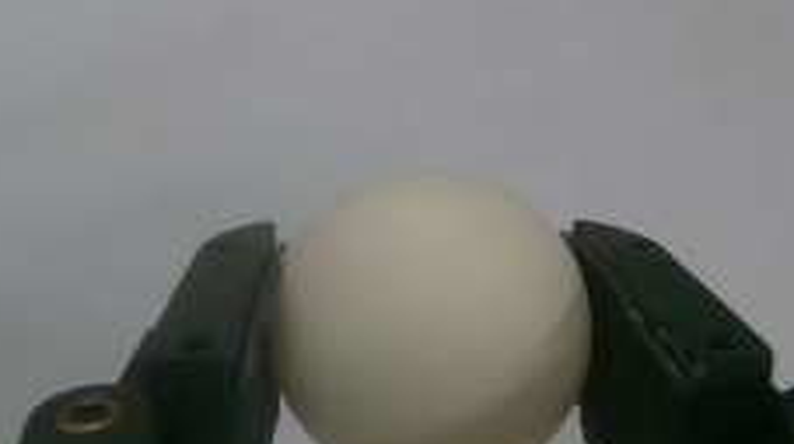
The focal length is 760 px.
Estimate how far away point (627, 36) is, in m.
0.305
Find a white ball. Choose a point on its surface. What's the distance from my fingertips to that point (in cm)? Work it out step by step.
Where the fingertips would meet: pixel (414, 288), depth: about 11.4 cm
White ball: pixel (428, 312), depth: about 7.7 cm
Forward = object depth - fingertip depth = 7.7 - 11.4 = -3.7 cm
Right of the fingertips: about -0.2 cm
Down from the fingertips: about 0.0 cm
Distance = sqrt(forward^2 + right^2 + down^2) = sqrt((-3.7)^2 + (-0.2)^2 + 0.0^2) = 3.7 cm
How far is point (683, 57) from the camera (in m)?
0.304
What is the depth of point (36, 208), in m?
0.216
